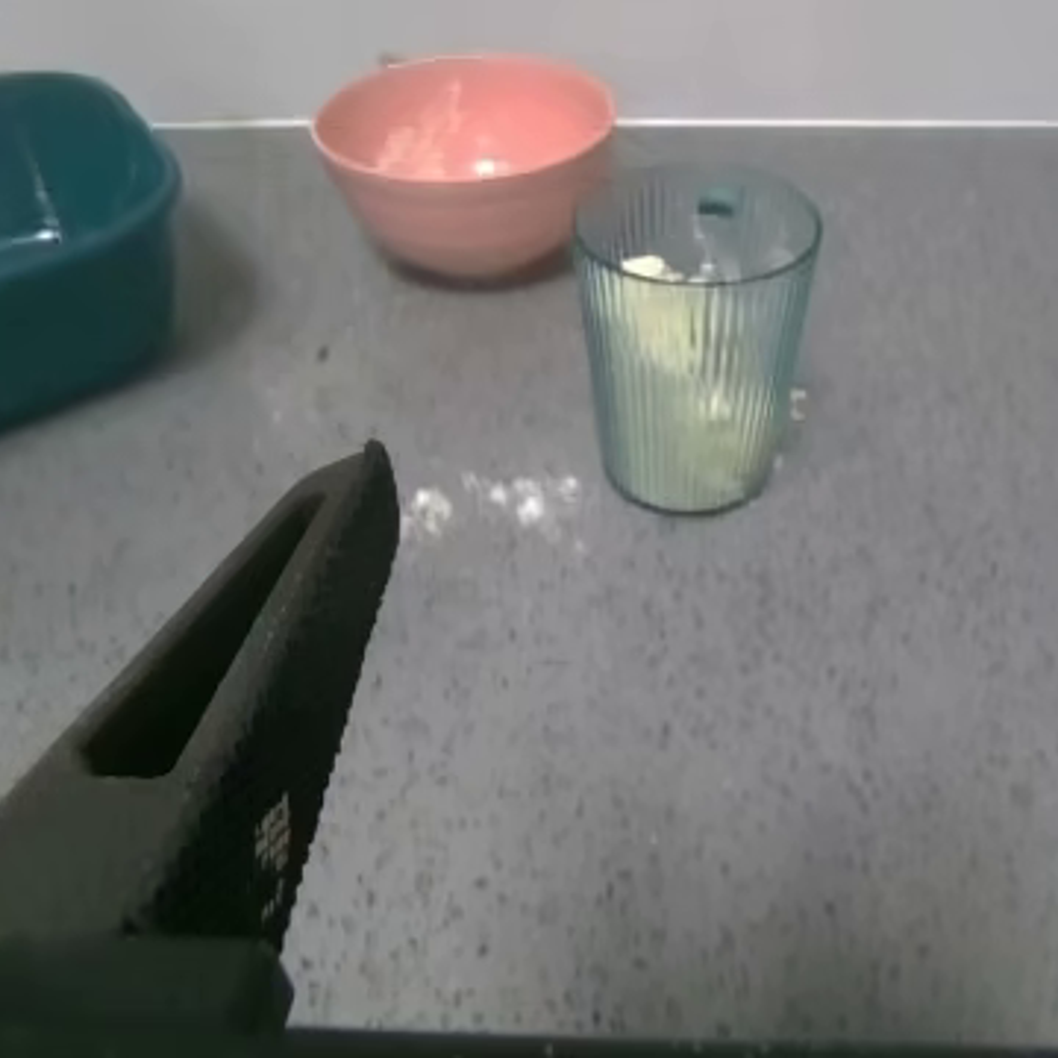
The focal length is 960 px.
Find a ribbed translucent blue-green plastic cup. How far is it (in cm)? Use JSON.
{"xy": [695, 336], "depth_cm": 31.3}
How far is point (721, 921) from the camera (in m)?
0.268
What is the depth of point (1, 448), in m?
0.405
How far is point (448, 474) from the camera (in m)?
0.394
